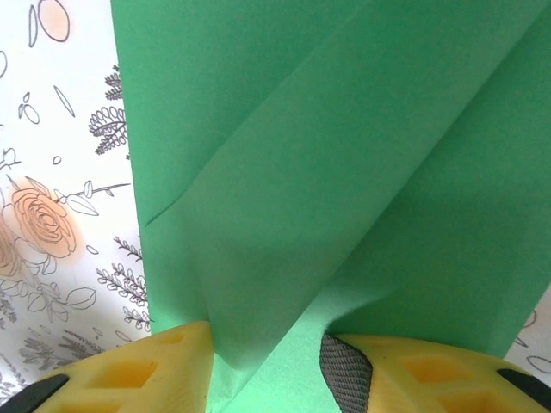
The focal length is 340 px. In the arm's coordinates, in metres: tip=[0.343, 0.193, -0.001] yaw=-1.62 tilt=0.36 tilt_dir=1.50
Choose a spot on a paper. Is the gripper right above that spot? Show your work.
Paper: pixel (327, 155)
Going straight down, the gripper lands at: (282, 334)
Gap right in the image: about 0.010 m
Gap up in the image: about 0.053 m
Image right, in the arm's axes = (cos(yaw), sin(yaw)) = (cos(-1.62), sin(-1.62)) = (-0.049, -0.999)
Image up, in the arm's axes = (-sin(yaw), cos(yaw)) = (0.999, -0.049)
Move = gap right * image right + gap up * image up = 0.010 * (-0.049, -0.999) + 0.053 * (0.999, -0.049) = (0.052, -0.013) m
Target = tip + move = (0.343, 0.193) + (0.052, -0.013) = (0.395, 0.180) m
Distance to move = sqrt(0.052^2 + (-0.013)^2) = 0.054 m
Lined up (within 0.02 m)? 0.054 >= 0.02, so no
